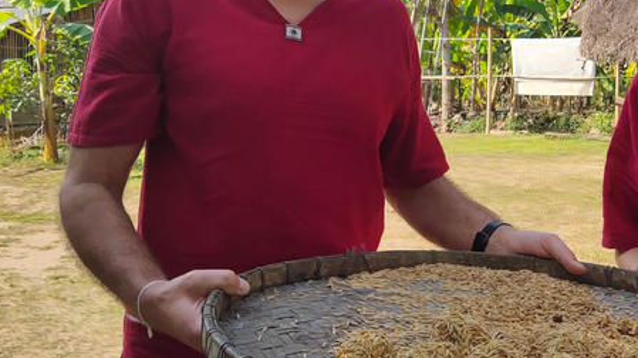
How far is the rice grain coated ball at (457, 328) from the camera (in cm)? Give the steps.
Edge pixels: (433, 320), (488, 340)
Physical size ≈ 10.2 cm
Size in pixels = √((488 - 433)² + (340 - 320)²) = 59 px
Focal length ≈ 770 px
Distance = focal length · physical size / size in pixels = 770 · 10.2 / 59 = 133.1 cm
